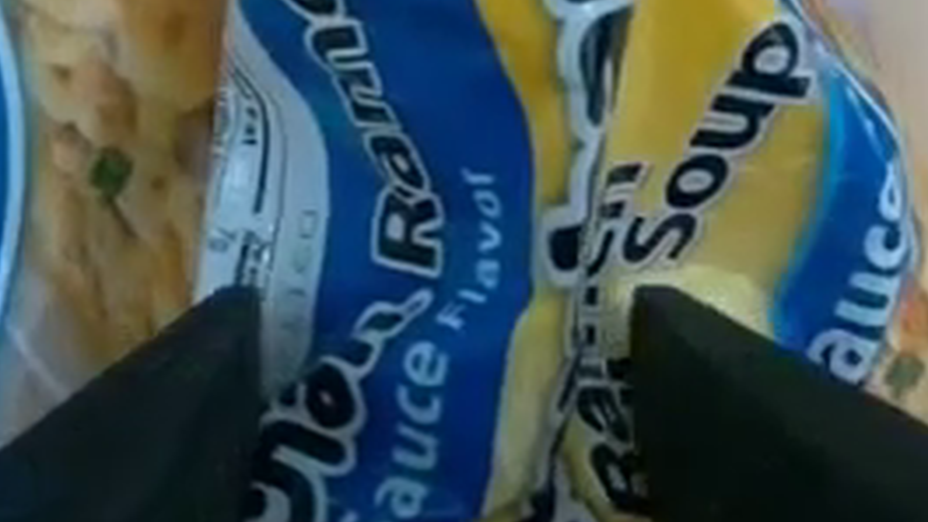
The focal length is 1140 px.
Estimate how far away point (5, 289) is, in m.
0.108
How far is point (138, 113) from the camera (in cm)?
11.5
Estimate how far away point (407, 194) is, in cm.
9.9
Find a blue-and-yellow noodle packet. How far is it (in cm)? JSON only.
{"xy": [555, 113], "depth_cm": 9.9}
